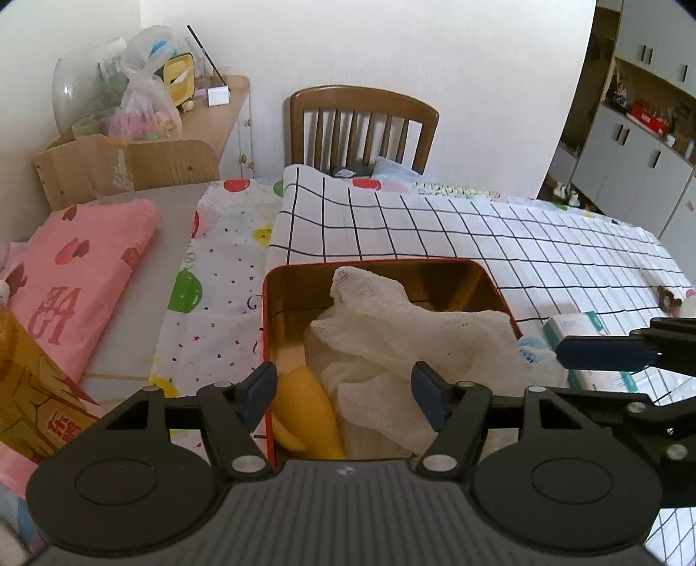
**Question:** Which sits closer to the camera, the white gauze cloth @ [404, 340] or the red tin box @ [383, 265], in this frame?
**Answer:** The white gauze cloth.

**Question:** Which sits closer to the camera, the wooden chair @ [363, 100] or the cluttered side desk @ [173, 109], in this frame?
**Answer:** The cluttered side desk.

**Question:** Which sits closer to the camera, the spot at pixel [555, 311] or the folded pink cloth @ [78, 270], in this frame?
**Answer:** The folded pink cloth @ [78, 270].

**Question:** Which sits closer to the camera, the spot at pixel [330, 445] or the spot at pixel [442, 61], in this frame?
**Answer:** The spot at pixel [330, 445].

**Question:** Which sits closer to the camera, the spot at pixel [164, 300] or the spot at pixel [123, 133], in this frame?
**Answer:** The spot at pixel [164, 300].

